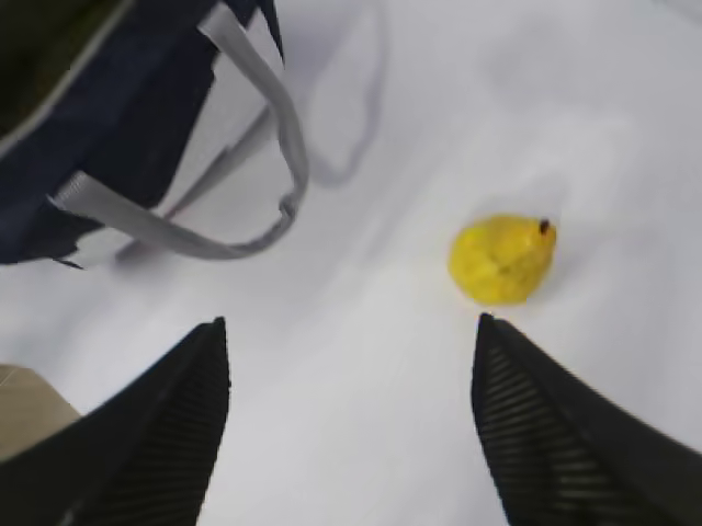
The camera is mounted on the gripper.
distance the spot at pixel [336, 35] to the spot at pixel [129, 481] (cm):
52
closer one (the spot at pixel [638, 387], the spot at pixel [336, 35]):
spot at pixel [638, 387]
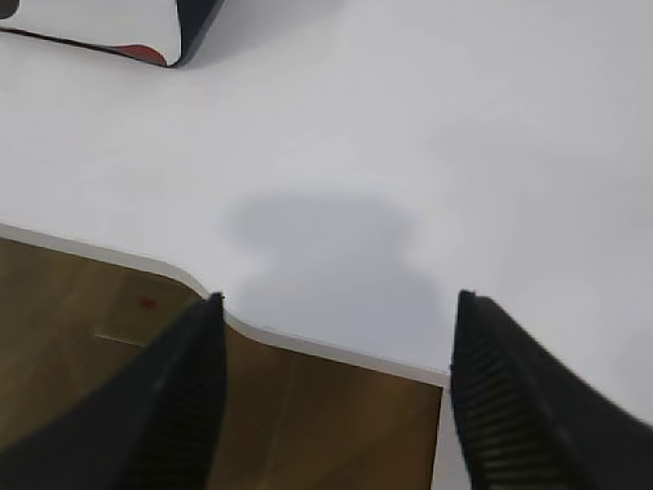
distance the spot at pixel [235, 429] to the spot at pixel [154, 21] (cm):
87
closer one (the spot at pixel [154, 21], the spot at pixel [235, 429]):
spot at pixel [154, 21]
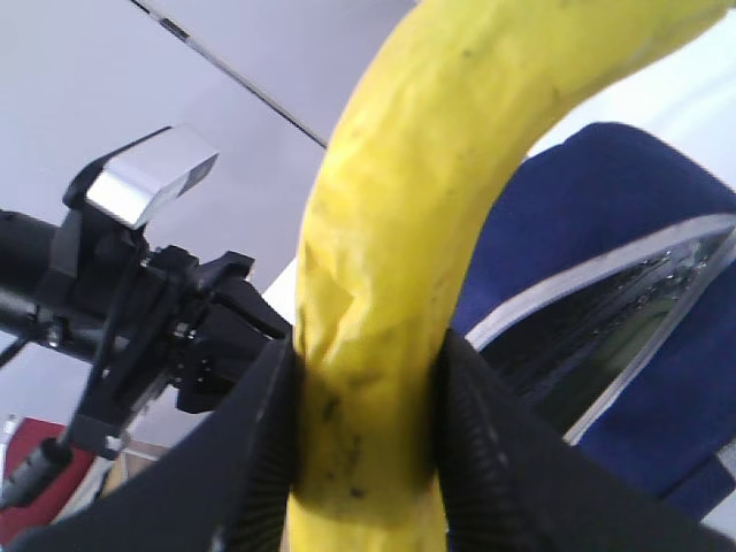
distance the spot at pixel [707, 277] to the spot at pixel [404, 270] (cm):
15
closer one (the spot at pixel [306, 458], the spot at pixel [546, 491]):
spot at pixel [546, 491]
